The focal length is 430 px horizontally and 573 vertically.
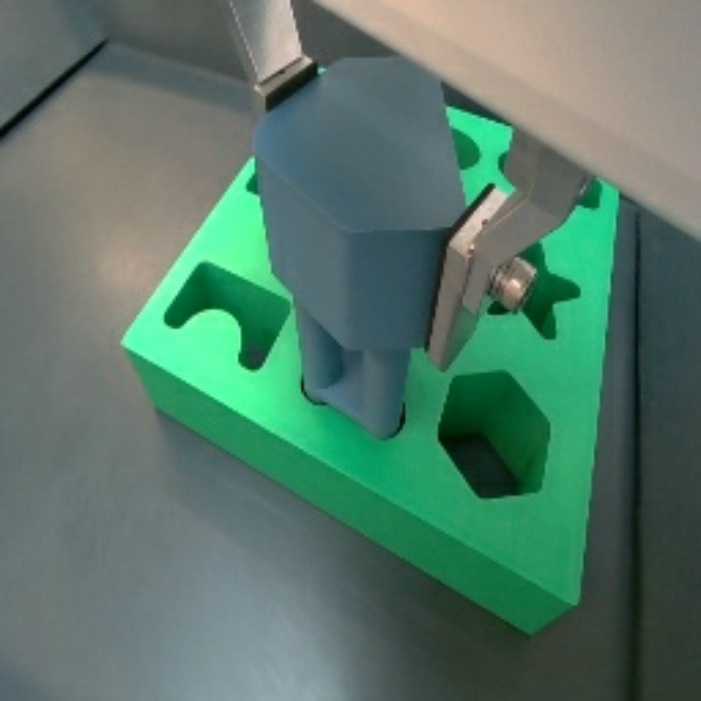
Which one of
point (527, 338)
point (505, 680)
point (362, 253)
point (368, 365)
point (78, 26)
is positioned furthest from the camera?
point (78, 26)

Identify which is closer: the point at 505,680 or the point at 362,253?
the point at 362,253

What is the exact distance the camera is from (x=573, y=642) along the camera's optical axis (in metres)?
0.205

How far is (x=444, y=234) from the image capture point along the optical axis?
11.8 cm

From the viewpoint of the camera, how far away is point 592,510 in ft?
0.766

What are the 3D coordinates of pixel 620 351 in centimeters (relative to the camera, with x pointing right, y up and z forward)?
(18.4, -0.1, 28.0)

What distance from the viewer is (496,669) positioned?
20.1 cm

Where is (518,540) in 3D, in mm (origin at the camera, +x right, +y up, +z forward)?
(73, -60, 177)

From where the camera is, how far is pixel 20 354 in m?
0.283

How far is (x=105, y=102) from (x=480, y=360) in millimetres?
408

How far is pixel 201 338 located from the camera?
0.734ft

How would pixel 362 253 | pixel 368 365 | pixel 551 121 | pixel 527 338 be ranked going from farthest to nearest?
1. pixel 527 338
2. pixel 368 365
3. pixel 362 253
4. pixel 551 121

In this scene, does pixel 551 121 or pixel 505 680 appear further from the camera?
pixel 505 680

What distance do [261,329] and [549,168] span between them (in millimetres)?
198

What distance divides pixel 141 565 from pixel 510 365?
0.680 ft

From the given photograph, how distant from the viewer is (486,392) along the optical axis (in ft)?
0.741

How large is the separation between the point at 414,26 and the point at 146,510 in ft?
0.754

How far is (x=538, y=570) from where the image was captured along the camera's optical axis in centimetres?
17.2

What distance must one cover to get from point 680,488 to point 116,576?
0.287 metres

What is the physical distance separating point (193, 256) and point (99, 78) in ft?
0.988

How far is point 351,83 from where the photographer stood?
148 mm

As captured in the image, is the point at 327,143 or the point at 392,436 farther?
the point at 392,436

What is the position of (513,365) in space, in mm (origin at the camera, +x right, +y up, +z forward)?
(87, -6, 216)
